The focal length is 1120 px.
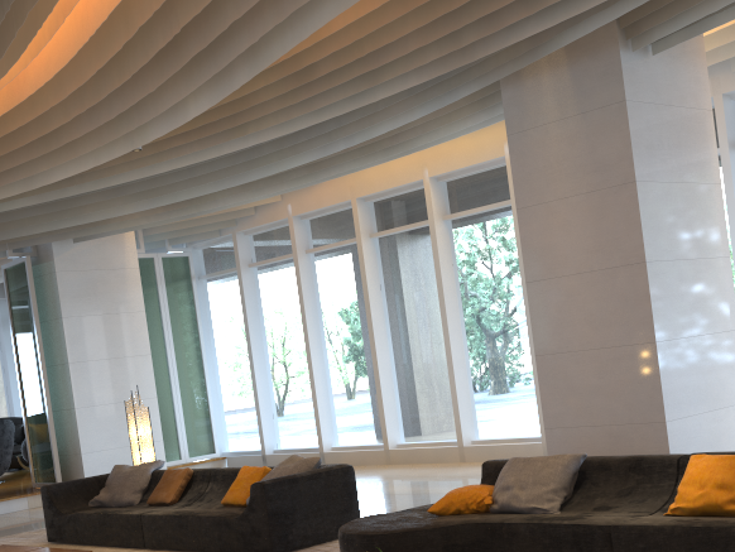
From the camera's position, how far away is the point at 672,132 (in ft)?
29.4

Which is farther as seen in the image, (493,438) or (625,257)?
(493,438)

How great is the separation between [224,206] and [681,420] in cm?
755

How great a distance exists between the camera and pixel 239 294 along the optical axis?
1728 centimetres

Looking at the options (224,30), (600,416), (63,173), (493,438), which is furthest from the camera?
(493,438)

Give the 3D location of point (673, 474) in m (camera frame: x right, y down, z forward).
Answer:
(1.83, 1.18, 6.49)

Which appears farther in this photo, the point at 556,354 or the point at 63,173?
the point at 63,173

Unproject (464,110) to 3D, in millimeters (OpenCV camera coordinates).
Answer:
(931, -1576, 10855)

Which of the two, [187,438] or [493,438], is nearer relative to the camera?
[493,438]

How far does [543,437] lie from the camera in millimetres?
12546

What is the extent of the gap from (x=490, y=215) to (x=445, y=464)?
3096mm

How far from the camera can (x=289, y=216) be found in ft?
52.1

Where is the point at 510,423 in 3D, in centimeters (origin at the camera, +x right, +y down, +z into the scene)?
(171, 176, 1322)

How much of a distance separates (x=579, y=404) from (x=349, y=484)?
78.2 inches

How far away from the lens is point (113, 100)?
9739 millimetres

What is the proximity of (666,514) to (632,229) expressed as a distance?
3.05 m

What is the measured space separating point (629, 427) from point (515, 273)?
4563mm

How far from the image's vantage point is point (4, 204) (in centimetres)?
1275

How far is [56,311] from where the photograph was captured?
15880 mm

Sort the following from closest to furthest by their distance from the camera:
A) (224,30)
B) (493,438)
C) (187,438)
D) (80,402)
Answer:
(224,30) → (493,438) → (80,402) → (187,438)

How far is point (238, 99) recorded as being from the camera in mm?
10384

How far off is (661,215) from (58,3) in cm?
467

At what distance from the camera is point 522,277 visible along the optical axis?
12.7 metres
